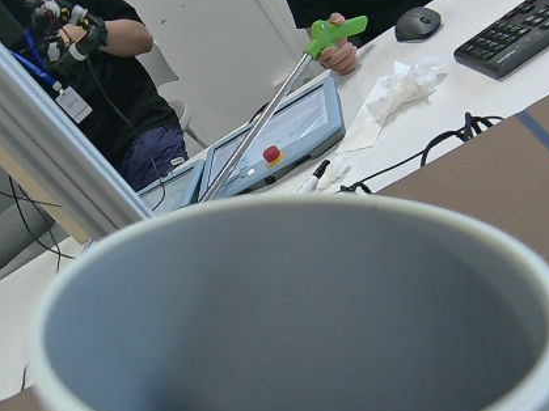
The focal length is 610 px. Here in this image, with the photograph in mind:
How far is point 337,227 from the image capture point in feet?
0.448

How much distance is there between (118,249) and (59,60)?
1472 millimetres

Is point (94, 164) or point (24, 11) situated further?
point (24, 11)

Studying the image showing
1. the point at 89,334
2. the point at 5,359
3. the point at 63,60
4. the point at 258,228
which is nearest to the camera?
the point at 89,334

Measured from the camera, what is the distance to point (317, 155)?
1.007 m

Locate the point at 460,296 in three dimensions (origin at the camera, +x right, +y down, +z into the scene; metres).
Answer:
(0.037, 0.018, 0.125)

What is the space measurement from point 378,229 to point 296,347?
35 mm

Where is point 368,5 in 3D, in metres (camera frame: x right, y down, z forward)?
(0.219, -0.466, 1.434)

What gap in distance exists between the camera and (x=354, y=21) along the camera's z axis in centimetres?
120.0

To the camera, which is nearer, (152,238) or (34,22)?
(152,238)

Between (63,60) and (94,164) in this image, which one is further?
(63,60)

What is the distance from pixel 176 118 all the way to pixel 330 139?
2.716 feet

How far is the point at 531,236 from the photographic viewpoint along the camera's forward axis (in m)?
0.492

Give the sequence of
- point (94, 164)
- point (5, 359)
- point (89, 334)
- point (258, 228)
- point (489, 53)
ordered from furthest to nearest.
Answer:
point (5, 359) > point (489, 53) > point (94, 164) > point (258, 228) > point (89, 334)

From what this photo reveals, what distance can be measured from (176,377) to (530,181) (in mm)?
471

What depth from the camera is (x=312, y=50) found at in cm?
115.0

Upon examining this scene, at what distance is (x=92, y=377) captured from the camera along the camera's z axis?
0.383ft

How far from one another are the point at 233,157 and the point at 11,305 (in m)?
0.662

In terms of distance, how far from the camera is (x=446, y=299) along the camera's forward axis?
12.8cm

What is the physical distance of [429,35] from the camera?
111.8cm

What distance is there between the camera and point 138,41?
1629 mm

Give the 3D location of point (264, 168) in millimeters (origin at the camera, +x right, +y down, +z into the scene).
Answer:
(-18, -64, 1036)

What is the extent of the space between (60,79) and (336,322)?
1.570m
